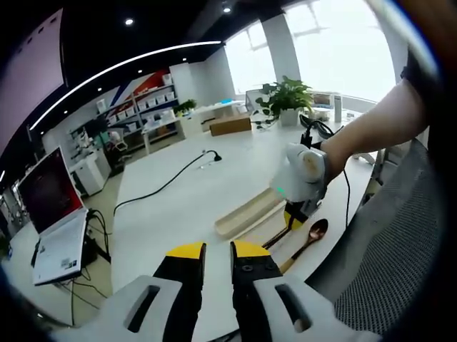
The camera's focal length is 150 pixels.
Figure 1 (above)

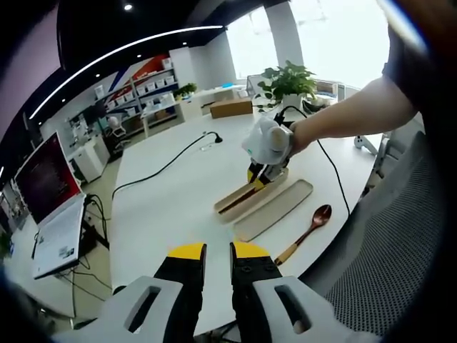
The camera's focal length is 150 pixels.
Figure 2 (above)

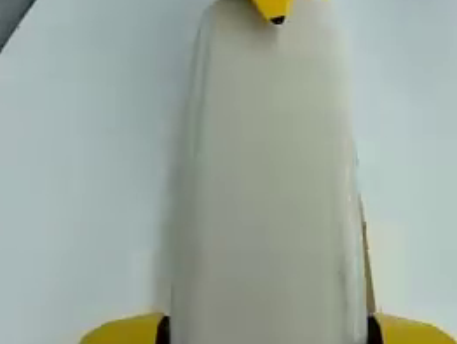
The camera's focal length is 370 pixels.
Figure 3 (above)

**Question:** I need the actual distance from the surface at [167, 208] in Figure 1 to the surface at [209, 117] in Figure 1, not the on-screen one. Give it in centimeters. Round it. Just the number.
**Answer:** 470

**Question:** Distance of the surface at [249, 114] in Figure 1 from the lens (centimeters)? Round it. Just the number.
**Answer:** 106

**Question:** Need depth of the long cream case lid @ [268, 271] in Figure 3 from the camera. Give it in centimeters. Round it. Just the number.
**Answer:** 10

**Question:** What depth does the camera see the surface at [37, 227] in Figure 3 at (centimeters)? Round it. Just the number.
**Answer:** 18

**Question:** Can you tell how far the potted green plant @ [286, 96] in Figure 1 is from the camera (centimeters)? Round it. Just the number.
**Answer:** 86

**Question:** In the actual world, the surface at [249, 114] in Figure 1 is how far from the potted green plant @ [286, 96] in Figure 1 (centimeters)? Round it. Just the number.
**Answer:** 32

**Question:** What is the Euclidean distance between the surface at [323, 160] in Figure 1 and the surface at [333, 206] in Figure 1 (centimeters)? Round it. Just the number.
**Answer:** 26

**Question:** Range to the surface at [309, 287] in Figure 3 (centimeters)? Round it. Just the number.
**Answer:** 9

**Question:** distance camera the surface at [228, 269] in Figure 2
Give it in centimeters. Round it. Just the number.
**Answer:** 25

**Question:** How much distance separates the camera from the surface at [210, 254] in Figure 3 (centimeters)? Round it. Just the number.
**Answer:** 10

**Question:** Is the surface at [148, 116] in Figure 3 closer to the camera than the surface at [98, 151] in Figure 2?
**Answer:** yes

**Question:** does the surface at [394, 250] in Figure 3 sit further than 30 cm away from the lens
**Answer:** no

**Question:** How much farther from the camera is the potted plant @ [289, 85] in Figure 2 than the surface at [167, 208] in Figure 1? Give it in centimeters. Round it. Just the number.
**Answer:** 32

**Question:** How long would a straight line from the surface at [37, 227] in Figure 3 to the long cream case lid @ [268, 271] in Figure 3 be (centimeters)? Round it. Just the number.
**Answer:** 14

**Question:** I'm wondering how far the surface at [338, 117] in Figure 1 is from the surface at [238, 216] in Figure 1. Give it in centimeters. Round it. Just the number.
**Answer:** 120

